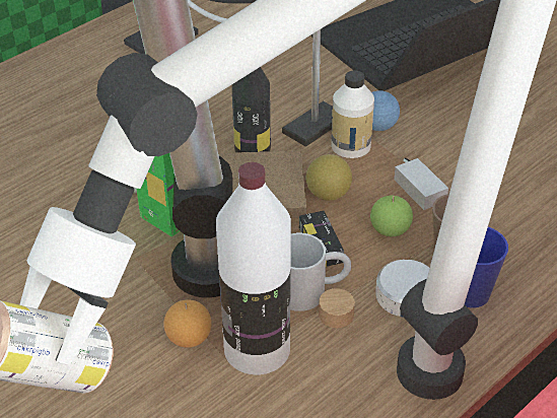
Guess how far the mug seen at (311, 277) is from the lens.
Answer: 1.33m from the camera.
Pick the nearer of the laptop seen at (399, 22) and point (463, 340).
Answer: It's point (463, 340).
If I'm looking through this camera, how far away is the bottle seen at (255, 275)?
Answer: I'd estimate 1.17m.
Give me the range from the camera to the cylinder seen at (336, 307).
Answer: It's about 1.34m away.
What's the camera-distance offset of point (457, 41) beyond point (40, 239)?
Answer: 0.86m farther.
